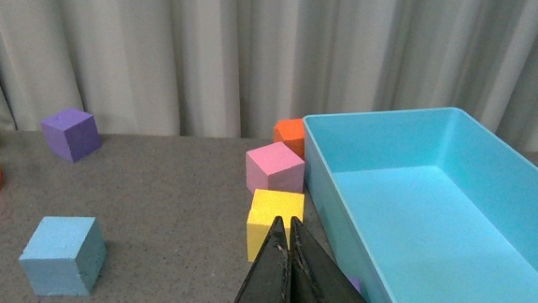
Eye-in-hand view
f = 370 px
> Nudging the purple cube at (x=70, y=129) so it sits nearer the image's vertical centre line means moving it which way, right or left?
right
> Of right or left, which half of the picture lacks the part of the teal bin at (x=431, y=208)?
left
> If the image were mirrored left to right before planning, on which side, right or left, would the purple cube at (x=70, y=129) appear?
right
